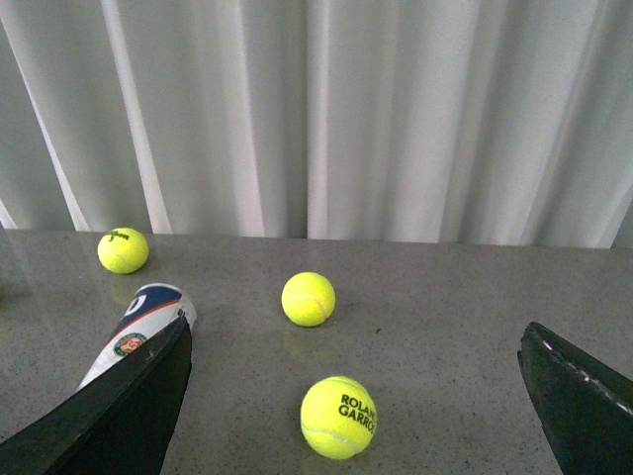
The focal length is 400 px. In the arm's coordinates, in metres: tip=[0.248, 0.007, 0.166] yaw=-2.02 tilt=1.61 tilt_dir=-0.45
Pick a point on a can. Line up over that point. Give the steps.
Can: pixel (138, 327)
Where the gripper would land: below the image
Offset right in the image ≈ -0.195 m
Offset up in the image ≈ 0.231 m
Image right, in the arm's axes = (cos(yaw), sin(yaw)) = (cos(-2.02), sin(-2.02)) = (-0.434, -0.901)
Image up, in the arm's axes = (-sin(yaw), cos(yaw)) = (0.901, -0.434)
Move = offset right × image right + offset up × image up = -0.195 × (-0.434, -0.901) + 0.231 × (0.901, -0.434) = (0.293, 0.075) m
Goal = tip + move = (0.248, 0.007) + (0.293, 0.075) = (0.541, 0.082) m
Length of the move = √(0.293² + 0.075²) = 0.302 m
Lined up before moving (within 0.02 m)? 0.302 ≥ 0.02, so no
